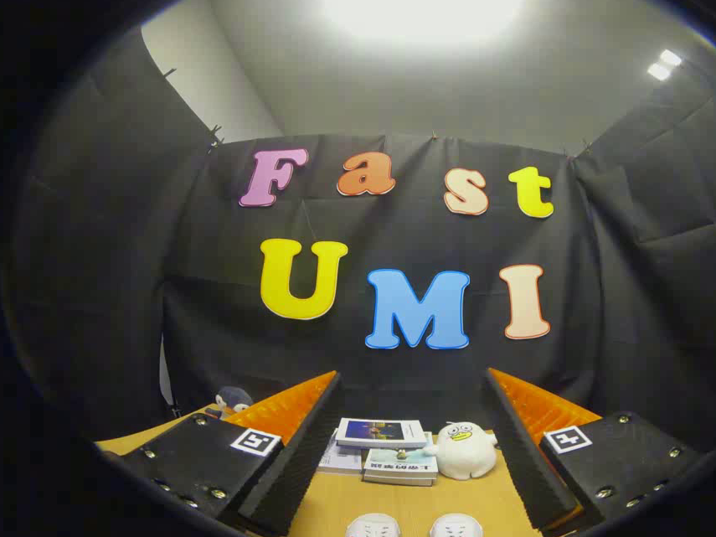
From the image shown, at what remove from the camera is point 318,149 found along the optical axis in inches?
46.61

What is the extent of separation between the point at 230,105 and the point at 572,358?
113.96 inches

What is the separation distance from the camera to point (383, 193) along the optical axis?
1086 mm

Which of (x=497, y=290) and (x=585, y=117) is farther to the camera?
(x=585, y=117)

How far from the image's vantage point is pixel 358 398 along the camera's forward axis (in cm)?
87.6

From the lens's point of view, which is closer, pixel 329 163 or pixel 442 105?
pixel 329 163

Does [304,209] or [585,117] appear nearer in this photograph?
[304,209]

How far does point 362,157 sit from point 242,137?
1.553m

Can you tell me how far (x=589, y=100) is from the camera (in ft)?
4.212

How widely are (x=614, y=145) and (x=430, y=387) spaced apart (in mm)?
1435

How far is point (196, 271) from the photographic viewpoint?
102.9cm

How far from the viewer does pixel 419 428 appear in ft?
2.080

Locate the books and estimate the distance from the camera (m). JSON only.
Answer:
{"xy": [382, 457], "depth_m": 0.514}

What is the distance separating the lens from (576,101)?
1385 millimetres

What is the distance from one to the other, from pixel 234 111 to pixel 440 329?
2.431 meters

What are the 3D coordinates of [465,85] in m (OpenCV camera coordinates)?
(0.801, -1.805, 1.700)

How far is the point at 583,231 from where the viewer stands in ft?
2.749

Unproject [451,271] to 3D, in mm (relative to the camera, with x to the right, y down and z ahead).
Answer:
(337, 14, 952)

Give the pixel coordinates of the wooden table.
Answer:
(405,508)
